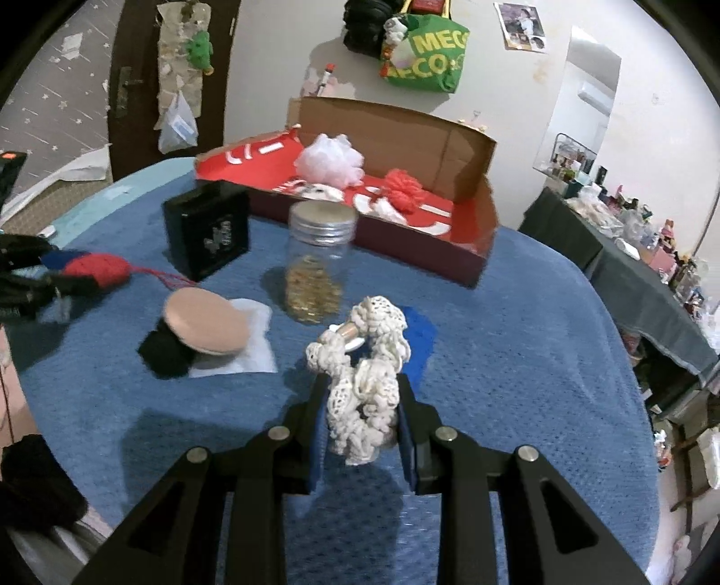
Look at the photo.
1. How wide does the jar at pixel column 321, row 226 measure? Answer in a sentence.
The jar at pixel column 321, row 226 measures 3.8 cm across.
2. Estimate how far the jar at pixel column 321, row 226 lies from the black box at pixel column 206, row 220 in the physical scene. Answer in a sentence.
The black box at pixel column 206, row 220 and the jar at pixel column 321, row 226 sit about 10.5 cm from each other.
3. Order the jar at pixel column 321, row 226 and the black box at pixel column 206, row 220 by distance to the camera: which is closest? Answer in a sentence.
The jar at pixel column 321, row 226 and the black box at pixel column 206, row 220 differ in depth, and the closer of them is the jar.
